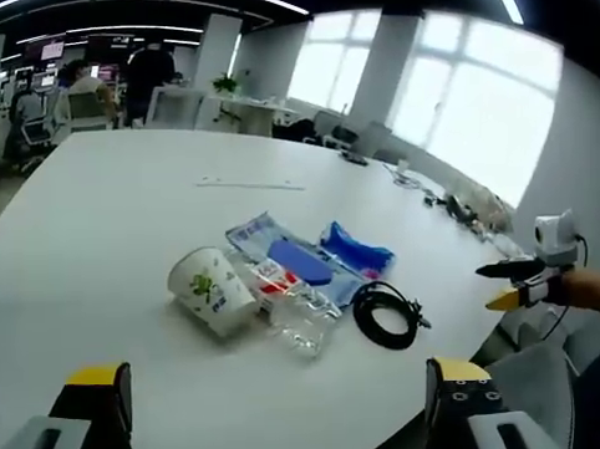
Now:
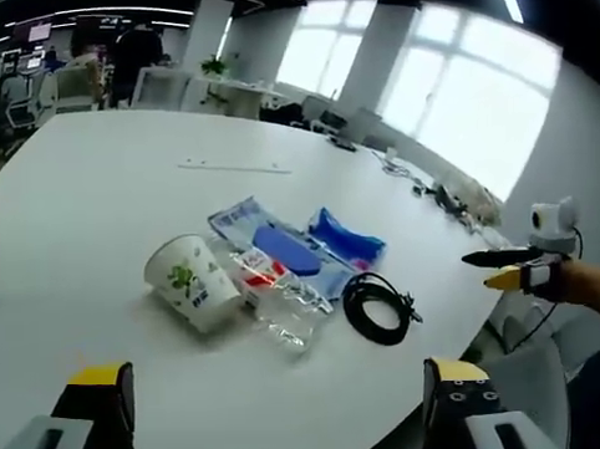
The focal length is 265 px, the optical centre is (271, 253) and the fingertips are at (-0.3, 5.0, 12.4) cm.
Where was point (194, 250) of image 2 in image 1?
[213, 260]
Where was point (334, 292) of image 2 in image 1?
[343, 300]
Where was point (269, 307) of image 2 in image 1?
[283, 313]
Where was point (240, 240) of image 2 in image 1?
[256, 253]
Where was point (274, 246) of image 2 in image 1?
[287, 258]
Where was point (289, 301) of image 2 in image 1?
[300, 307]
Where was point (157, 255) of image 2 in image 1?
[179, 266]
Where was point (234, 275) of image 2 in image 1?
[250, 284]
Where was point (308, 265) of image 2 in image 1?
[320, 275]
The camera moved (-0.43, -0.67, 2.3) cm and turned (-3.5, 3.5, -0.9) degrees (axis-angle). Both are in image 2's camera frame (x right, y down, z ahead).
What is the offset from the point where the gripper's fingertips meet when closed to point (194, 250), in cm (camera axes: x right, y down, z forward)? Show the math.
In image 1: (213, 260)
Lens distortion: small
Corrected for the turn = (213, 260) rotated by (3.5, -3.5, 0.9) degrees = (196, 243)
Parallax in y = 243 − 250 = -7 px, too small to triangulate
Estimated depth ≈ 24.4 cm
Right of the camera ≈ -7.3 cm
Down from the camera ≈ -0.3 cm
From the fingertips = (right, down, depth) − fingertips = (-7.3, -0.3, 24.4) − (-0.3, 5.0, 12.4) = (-7.0, -5.3, 12.0) cm
Between the fingers? no
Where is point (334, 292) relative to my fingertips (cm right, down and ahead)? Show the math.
In image 1: (343, 300)
Lens distortion: small
Corrected for the turn = (343, 300) rotated by (3.5, -3.5, 0.9) degrees = (325, 284)
Parallax in x = 325 − 334 = -9 px, too small to triangulate
Estimated depth ≈ 31.2 cm
Right of the camera ≈ 7.6 cm
Down from the camera ≈ 4.8 cm
From the fingertips = (right, down, depth) − fingertips = (7.6, 4.8, 31.2) − (-0.3, 5.0, 12.4) = (7.9, -0.2, 18.8) cm
Between the fingers? no
